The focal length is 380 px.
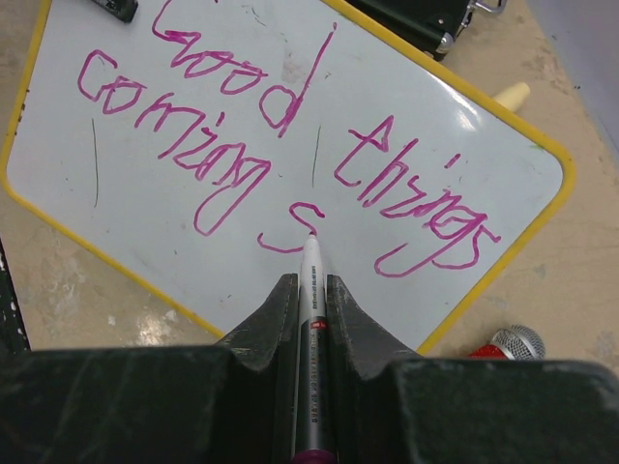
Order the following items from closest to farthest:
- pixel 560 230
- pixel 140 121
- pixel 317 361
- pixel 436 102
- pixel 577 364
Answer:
pixel 577 364, pixel 317 361, pixel 436 102, pixel 140 121, pixel 560 230

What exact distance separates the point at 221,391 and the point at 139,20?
236mm

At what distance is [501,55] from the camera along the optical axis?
504 millimetres

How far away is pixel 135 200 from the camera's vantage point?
232 mm

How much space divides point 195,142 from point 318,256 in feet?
0.37

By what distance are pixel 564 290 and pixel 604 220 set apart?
115mm

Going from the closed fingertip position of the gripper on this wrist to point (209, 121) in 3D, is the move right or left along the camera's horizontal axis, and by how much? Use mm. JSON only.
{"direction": "left", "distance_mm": 59}

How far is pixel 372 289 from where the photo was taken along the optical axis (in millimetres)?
222

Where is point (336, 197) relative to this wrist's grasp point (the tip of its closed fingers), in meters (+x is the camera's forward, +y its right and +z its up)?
(0.063, 0.012, 0.040)

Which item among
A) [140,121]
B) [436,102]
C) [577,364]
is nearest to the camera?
[577,364]

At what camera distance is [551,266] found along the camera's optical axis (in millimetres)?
446

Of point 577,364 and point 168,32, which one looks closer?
point 577,364

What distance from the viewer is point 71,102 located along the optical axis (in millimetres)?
223

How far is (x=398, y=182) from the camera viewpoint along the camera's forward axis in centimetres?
20.4

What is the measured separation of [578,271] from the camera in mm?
450

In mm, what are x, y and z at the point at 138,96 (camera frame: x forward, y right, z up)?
(216, -102, 81)

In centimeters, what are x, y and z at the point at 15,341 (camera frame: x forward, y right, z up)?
(33.8, -27.1, -9.3)

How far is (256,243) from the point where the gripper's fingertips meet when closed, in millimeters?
86

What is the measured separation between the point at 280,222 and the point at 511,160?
12.6cm

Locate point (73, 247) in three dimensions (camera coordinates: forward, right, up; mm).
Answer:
(366, -236, -10)

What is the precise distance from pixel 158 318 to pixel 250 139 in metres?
0.23

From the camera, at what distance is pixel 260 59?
0.658ft

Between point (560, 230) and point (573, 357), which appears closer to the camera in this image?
point (573, 357)

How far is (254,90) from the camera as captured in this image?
0.20 metres

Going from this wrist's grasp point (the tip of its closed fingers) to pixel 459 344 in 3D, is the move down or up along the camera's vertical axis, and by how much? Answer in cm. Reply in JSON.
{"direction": "down", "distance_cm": 9.6}

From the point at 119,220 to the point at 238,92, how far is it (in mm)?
111
